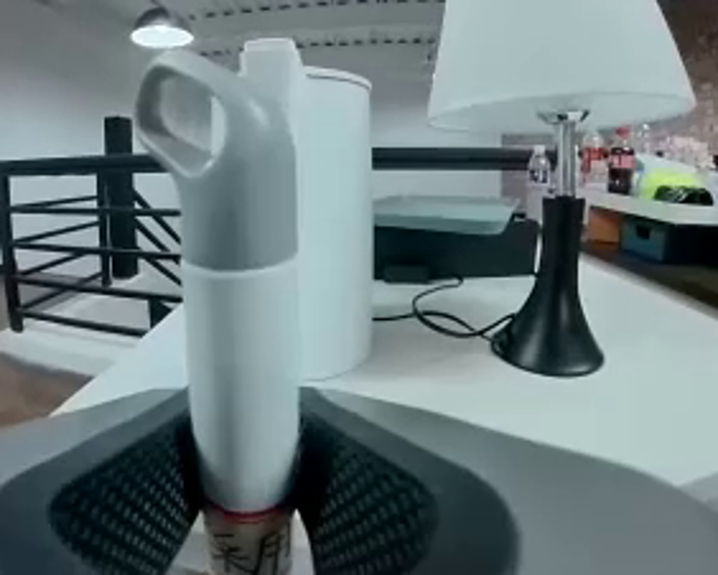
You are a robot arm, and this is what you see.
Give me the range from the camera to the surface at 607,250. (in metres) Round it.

about 0.80 metres

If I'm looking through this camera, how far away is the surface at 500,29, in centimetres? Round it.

about 22 centimetres

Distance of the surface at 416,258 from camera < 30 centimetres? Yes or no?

no

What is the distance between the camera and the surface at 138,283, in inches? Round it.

about 96 inches

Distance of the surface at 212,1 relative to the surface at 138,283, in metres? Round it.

about 3.40 metres

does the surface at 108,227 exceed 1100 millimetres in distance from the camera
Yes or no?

yes

